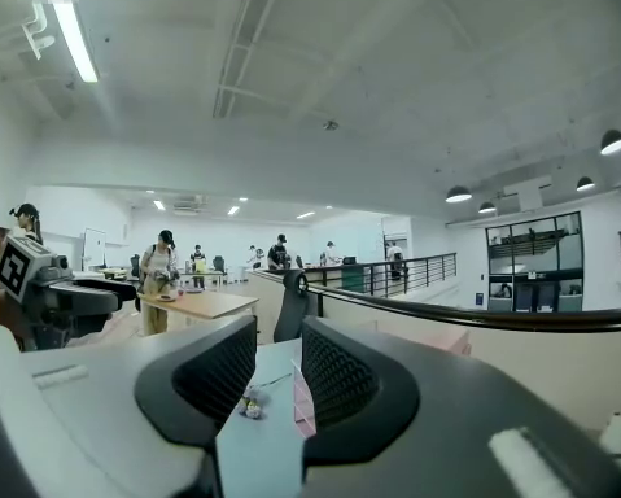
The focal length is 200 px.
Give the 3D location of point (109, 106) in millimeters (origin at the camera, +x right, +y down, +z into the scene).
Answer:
(-2871, -2006, 1469)

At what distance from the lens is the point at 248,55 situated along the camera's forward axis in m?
1.36

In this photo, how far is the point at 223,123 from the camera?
8.013ft

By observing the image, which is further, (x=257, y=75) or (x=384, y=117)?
(x=384, y=117)

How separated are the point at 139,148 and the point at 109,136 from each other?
552mm

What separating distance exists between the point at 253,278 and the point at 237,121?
2435 mm

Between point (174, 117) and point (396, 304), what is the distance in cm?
344.0

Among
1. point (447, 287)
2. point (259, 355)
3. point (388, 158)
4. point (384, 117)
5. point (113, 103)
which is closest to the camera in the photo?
point (259, 355)

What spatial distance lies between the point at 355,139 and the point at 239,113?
2.27 m

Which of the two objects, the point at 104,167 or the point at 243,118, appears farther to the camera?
the point at 243,118

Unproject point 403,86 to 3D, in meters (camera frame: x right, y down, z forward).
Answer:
(1.474, -2.299, 2.216)

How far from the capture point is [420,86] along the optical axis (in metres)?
2.18

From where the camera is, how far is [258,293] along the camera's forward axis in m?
2.33

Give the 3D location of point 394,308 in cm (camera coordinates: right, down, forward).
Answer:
(39.8, 28.1, 90.8)

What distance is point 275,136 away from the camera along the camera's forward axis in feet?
9.42

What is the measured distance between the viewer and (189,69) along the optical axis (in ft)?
4.80

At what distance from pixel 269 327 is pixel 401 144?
4129 mm

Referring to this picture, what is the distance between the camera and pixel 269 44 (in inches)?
57.93

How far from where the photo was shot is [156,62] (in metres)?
1.22

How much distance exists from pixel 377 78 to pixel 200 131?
2.72 m

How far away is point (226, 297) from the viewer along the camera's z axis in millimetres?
2162

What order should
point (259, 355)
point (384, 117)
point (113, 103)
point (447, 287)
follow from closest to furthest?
point (259, 355), point (113, 103), point (384, 117), point (447, 287)

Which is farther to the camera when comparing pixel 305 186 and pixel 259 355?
pixel 305 186
